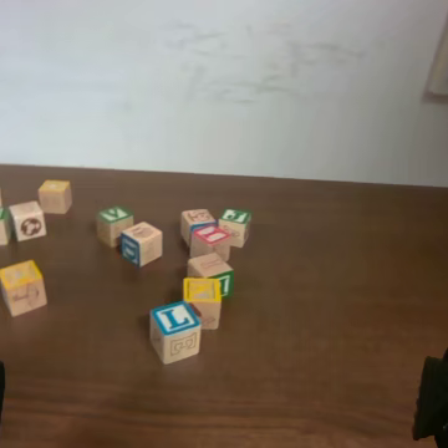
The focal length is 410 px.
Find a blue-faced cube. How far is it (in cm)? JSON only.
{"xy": [142, 237], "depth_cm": 40.0}
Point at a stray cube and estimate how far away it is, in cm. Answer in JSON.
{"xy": [176, 327], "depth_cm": 29.7}
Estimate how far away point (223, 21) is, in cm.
51.9
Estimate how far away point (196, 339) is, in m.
0.305
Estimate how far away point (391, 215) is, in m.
0.536
